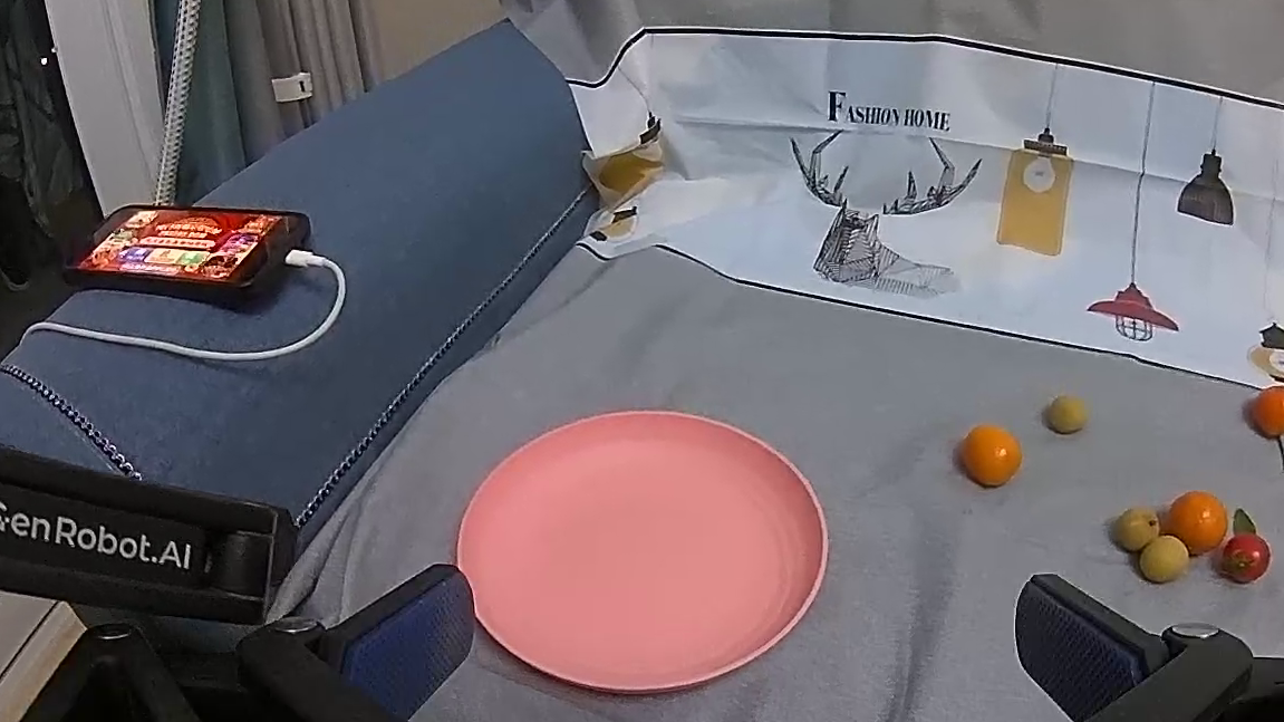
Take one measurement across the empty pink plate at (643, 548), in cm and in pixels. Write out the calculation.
Physical span ≈ 20.1 cm
Opposite edges: (455, 552), (827, 552)
Span in pixels = 827 − 455 = 372 px
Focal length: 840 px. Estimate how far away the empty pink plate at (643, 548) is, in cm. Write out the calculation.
Depth = focal length × physical span / span in pixels = 840 × 20.1 / 372 = 45.4 cm
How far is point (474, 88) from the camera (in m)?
0.651
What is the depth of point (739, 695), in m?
0.392
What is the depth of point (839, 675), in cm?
40.2
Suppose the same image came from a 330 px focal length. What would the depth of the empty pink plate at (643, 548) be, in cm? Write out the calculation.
Depth = focal length × physical span / span in pixels = 330 × 20.1 / 372 = 17.8 cm
